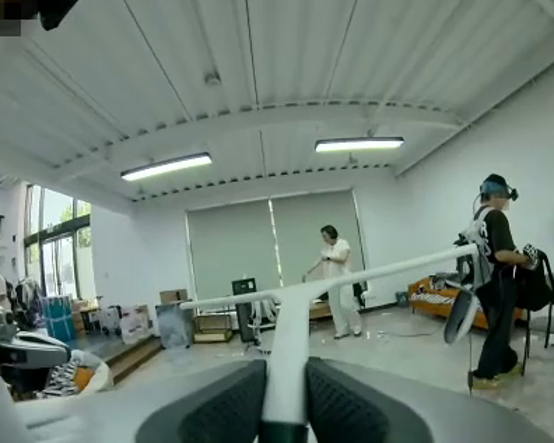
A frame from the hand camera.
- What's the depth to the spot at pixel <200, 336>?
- ~356.2 centimetres
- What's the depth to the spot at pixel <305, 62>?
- ~180.8 centimetres
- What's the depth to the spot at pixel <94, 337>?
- ~319.1 centimetres
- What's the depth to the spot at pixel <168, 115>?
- ~221.9 centimetres
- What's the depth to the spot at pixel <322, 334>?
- ~322.5 centimetres
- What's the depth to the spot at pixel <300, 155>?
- ~379.0 centimetres
